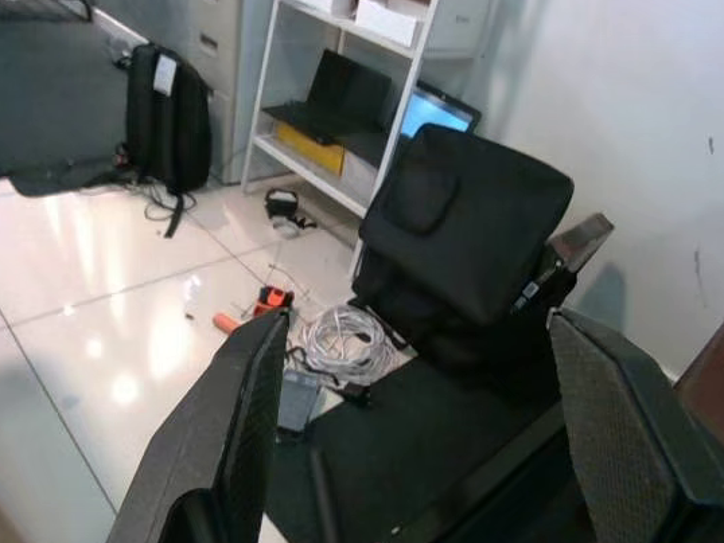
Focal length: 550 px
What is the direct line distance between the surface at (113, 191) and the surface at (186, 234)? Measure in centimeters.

28.2 cm

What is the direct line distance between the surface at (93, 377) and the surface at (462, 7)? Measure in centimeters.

103.3 cm

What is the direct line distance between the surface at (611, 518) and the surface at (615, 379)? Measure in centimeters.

2.0 cm

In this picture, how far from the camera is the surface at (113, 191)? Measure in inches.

59.1 in

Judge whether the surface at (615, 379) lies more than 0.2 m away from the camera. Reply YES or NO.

NO

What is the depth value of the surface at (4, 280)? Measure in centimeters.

114.5 cm

